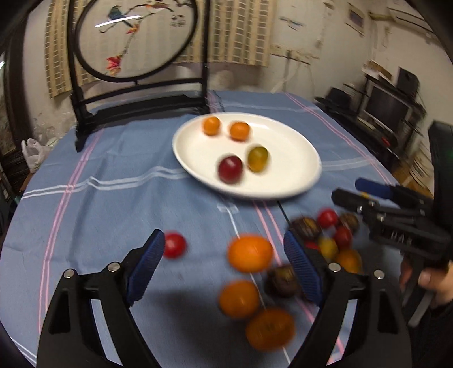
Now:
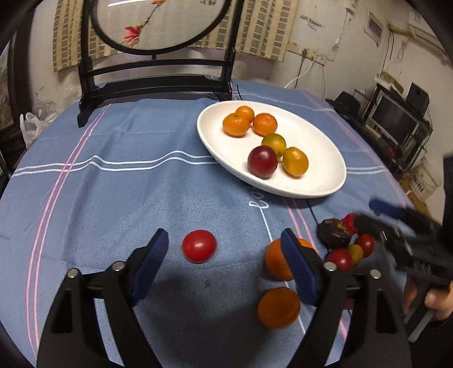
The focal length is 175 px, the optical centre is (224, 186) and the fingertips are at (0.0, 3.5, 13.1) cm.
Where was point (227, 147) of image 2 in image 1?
[201, 159]
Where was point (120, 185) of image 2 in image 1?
[113, 200]
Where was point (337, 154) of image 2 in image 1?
[312, 151]
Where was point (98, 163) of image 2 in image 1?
[95, 184]
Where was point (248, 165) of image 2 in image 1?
[217, 174]
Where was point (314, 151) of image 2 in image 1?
[288, 151]
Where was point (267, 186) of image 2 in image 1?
[235, 192]
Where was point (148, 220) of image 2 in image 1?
[134, 228]
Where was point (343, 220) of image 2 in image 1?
[316, 215]
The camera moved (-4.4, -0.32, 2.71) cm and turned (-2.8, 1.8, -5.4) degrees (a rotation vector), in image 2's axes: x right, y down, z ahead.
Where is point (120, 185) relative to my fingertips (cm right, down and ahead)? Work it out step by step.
Match in image 1: (113, 200)
Lens distortion: too large to triangulate
Depth by eye ~ 18.4 cm
Right of the camera ~ -12.4 cm
Down from the camera ~ -0.1 cm
From the fingertips = (right, down, depth) - fingertips = (-12.4, -0.1, 18.4) - (0.0, 3.5, 13.1) = (-12.4, -3.6, 5.3) cm
Between the fingers? no
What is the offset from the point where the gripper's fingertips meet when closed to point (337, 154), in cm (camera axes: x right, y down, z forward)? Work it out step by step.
Match in image 1: (312, 151)
Lens distortion: too large to triangulate
Depth by eye ~ 26.5 cm
Right of the camera ~ 20.6 cm
Down from the camera ~ -5.9 cm
From the fingertips = (right, down, depth) - fingertips = (20.6, -5.9, 26.5) - (0.0, 3.5, 13.1) = (20.6, -9.4, 13.4) cm
Between the fingers? no
